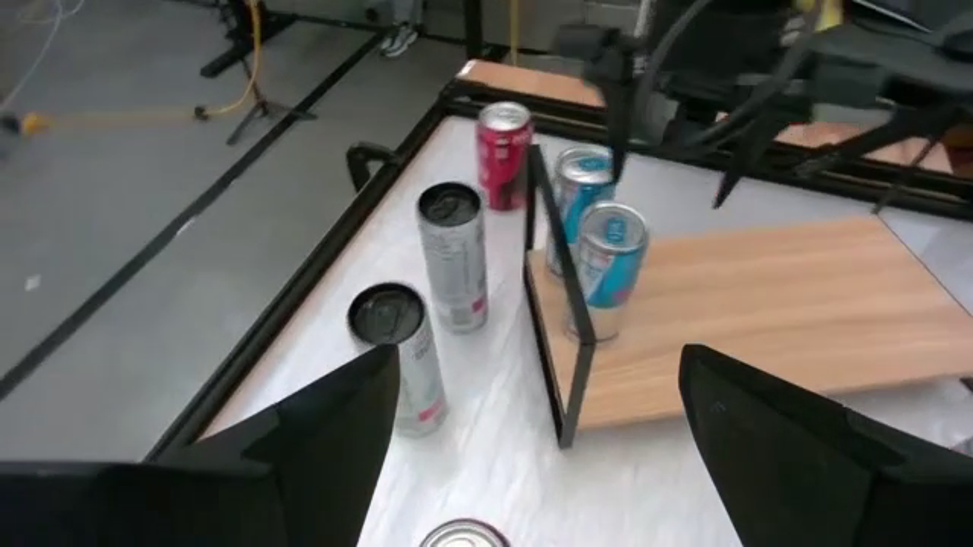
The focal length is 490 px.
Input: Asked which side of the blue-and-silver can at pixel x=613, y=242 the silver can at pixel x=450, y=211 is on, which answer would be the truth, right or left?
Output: left
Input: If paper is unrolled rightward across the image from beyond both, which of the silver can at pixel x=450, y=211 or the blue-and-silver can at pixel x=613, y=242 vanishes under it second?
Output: the blue-and-silver can
